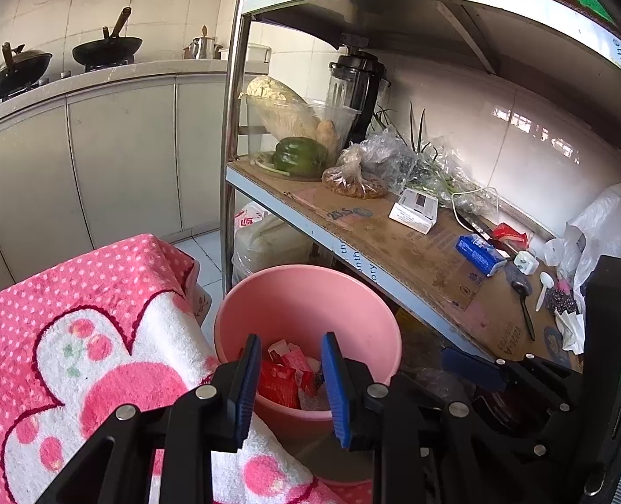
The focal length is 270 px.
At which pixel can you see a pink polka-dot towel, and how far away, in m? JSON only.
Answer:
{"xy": [75, 327], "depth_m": 0.199}

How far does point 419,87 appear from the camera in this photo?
1.877 feet

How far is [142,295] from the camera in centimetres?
25.0

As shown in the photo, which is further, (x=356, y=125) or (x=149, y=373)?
(x=356, y=125)

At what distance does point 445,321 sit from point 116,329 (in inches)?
14.27

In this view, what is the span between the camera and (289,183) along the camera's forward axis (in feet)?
1.595

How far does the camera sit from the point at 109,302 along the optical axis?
0.777ft

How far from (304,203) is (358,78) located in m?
0.343

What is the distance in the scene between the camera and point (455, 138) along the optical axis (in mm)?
558

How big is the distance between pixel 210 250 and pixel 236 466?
105.5 centimetres

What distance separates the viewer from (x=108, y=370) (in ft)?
0.582

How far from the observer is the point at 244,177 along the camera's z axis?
1.704 feet

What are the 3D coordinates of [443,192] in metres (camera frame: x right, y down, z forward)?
(0.276, -0.127, 0.508)

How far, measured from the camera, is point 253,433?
0.161m

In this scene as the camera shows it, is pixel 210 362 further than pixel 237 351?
No

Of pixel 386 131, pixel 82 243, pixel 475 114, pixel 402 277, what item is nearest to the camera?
pixel 402 277

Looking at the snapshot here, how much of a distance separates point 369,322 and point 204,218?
38.37 inches

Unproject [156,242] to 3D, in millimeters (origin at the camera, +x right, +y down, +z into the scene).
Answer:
(-209, -17, 329)
